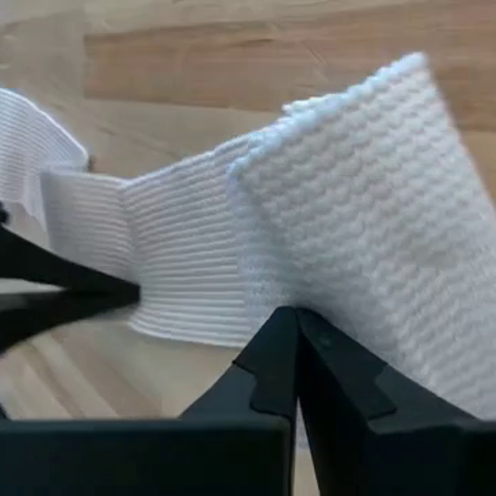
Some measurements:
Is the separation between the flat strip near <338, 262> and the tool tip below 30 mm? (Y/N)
Y.
